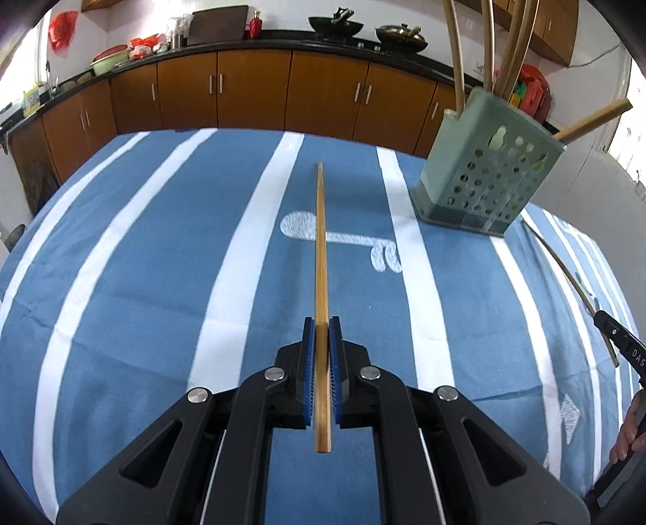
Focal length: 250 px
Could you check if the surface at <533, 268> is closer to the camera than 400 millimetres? yes
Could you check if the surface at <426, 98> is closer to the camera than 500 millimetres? no
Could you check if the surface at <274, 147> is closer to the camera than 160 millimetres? no
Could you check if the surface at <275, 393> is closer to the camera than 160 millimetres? yes
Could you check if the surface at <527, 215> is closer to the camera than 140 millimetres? no
